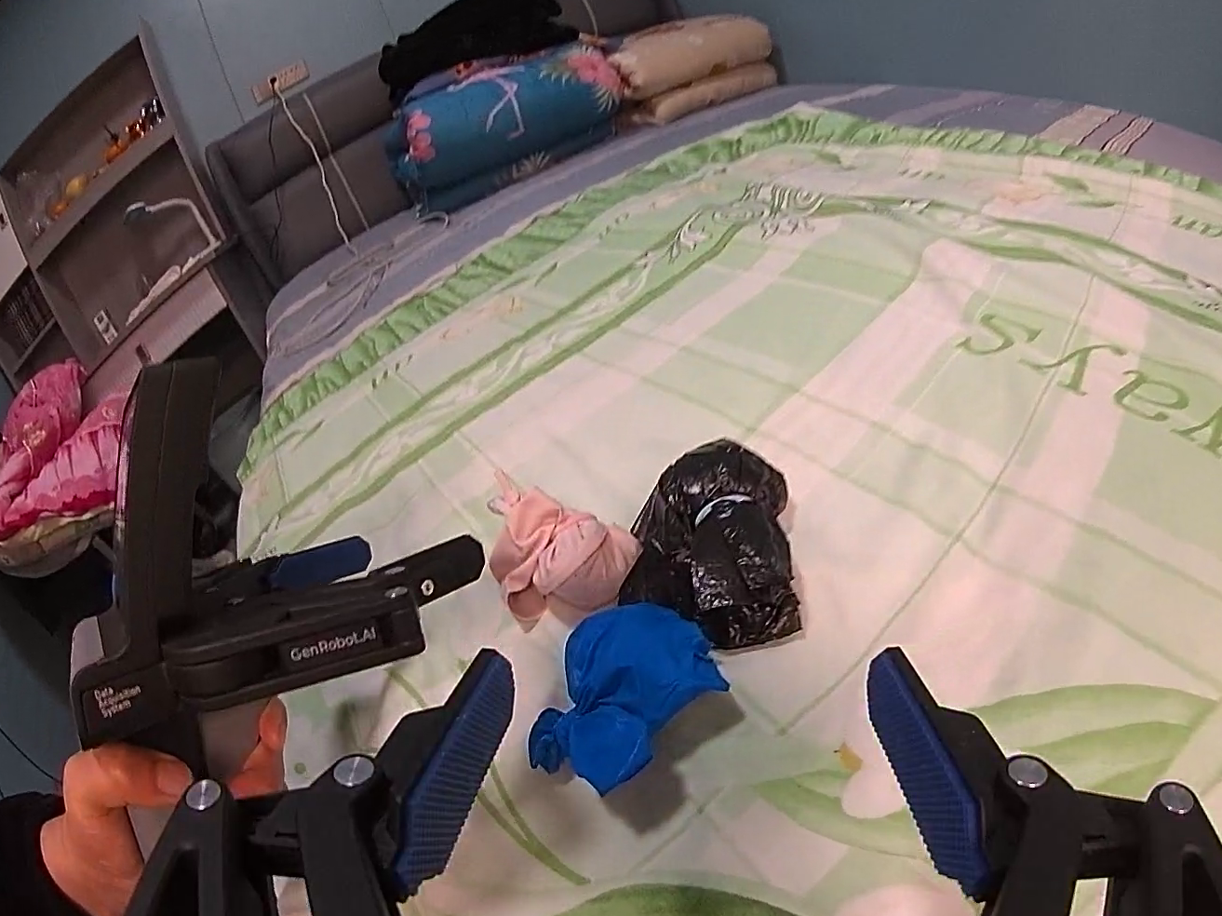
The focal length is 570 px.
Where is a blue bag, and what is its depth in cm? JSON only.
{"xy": [633, 690], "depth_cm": 21.1}
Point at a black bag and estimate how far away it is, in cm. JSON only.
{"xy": [726, 541], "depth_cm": 25.1}
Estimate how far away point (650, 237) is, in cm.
64.6
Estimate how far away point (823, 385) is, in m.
0.36
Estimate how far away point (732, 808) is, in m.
0.20
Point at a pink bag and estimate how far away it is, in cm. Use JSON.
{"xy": [563, 555], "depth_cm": 26.2}
